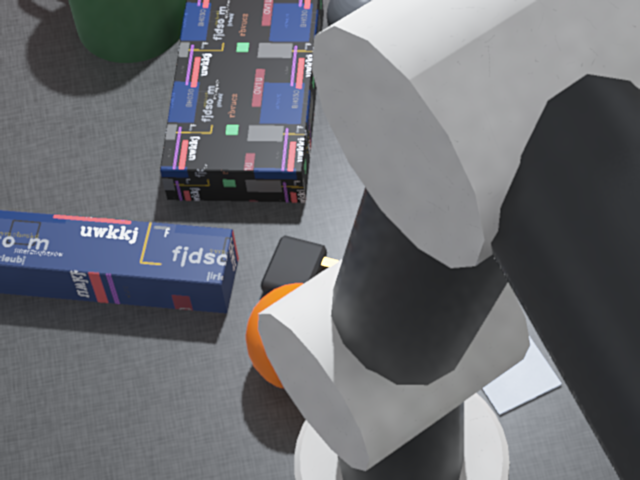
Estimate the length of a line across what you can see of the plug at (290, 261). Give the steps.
Physical size ≈ 4.7 cm
Opposite edges: (261, 281), (317, 244)
Size in pixels = sqrt((317 - 261)^2 + (281 - 244)^2) = 67 px
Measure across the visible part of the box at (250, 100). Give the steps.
Physical size ≈ 10.3 cm
Opposite edges: (172, 93), (314, 106)
Size in pixels = sqrt((314 - 172)^2 + (106 - 93)^2) = 143 px
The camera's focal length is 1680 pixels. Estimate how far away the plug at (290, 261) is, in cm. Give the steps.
Distance = focal length * physical size / size in pixels = 1680 * 4.7 / 67 = 117.9 cm
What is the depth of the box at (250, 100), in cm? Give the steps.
Distance = focal length * physical size / size in pixels = 1680 * 10.3 / 143 = 121.0 cm
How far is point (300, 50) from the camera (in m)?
1.223
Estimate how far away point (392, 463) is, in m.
0.959
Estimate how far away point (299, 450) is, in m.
1.044
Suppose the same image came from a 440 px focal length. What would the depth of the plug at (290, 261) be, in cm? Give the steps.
Distance = focal length * physical size / size in pixels = 440 * 4.7 / 67 = 30.9 cm
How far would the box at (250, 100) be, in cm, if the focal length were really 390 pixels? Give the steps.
Distance = focal length * physical size / size in pixels = 390 * 10.3 / 143 = 28.1 cm
